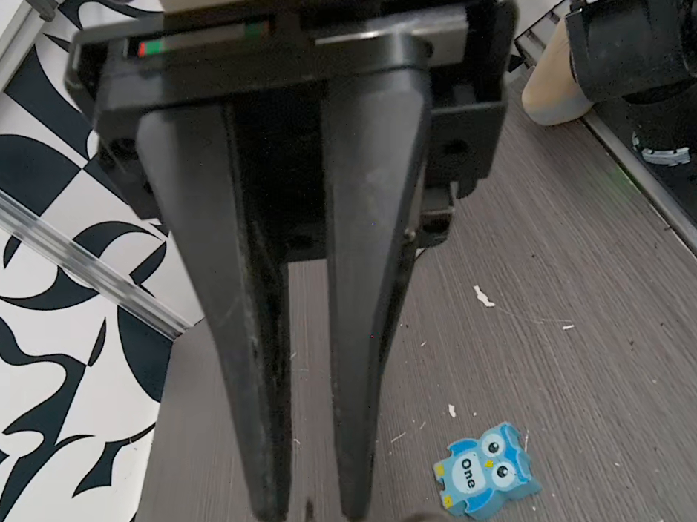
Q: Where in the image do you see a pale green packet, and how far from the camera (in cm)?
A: I can't see the pale green packet here.
Q: Point to a blue owl block.
A: (484, 471)
Q: What depth would a depth sensor at the camera report for the point at (595, 412)?
A: 36.6 cm
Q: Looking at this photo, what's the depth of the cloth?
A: This photo doesn't show any cloth.
